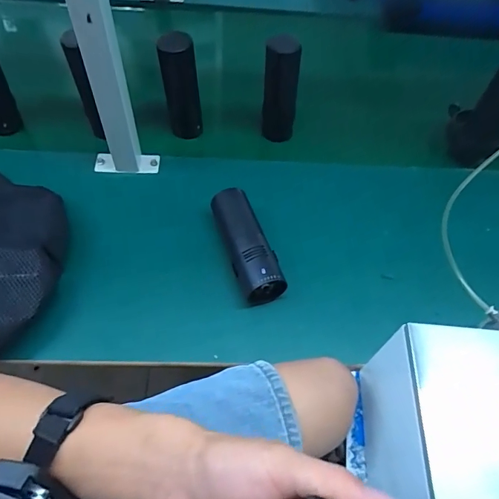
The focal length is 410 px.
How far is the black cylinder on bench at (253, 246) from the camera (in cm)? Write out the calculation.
Endpoints: (226, 189), (270, 302)
True span ~ 16.3 cm
Apparent span = sqrt((270 - 226)**2 + (302 - 189)**2) = 121 px
Depth = focal length * true span / apparent span = 410 * 16.3 / 121 = 55.2 cm
